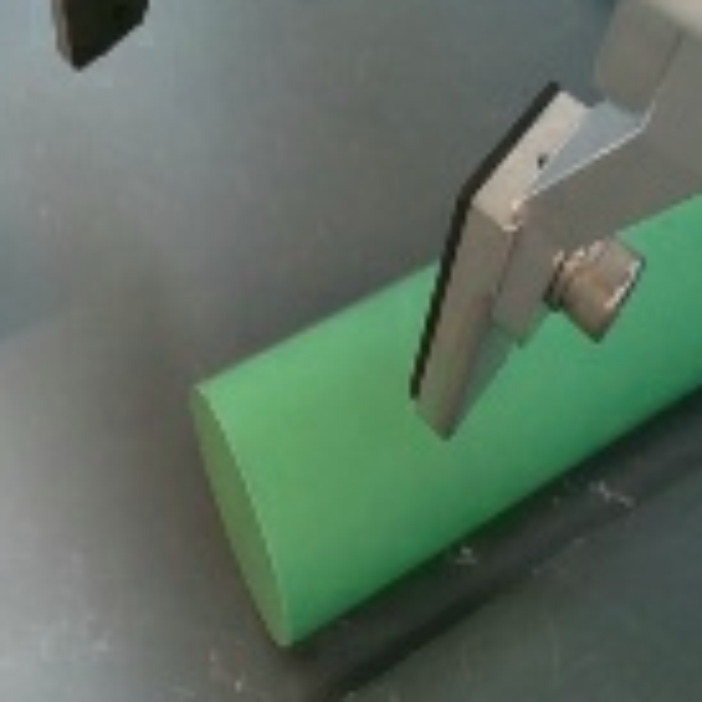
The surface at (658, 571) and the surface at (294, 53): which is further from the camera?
The surface at (294, 53)

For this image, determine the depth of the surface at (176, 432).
~177 mm

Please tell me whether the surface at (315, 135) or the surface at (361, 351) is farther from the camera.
The surface at (315, 135)

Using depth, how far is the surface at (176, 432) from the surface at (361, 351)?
~47 mm

